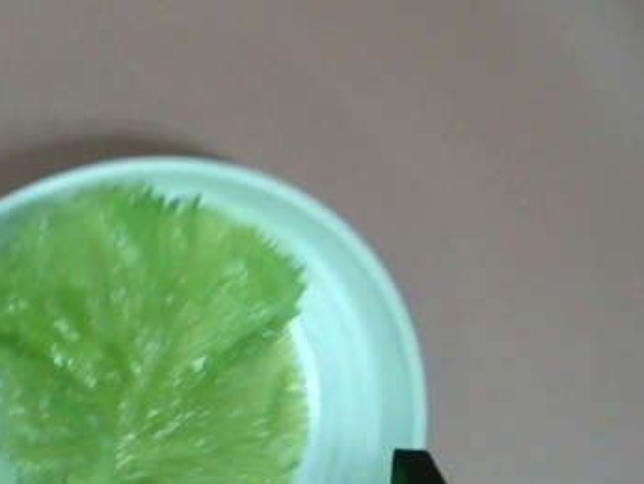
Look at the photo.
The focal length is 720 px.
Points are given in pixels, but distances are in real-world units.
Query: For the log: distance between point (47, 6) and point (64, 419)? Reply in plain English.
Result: roughly 12.6 centimeters
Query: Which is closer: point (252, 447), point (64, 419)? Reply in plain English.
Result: Point (64, 419) is nearer.
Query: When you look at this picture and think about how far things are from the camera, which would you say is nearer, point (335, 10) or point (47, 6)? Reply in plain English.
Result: That's point (47, 6).
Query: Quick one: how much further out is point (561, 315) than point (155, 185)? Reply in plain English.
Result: About 12.5 centimeters.
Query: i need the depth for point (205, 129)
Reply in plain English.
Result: About 24.0 centimeters from the camera.
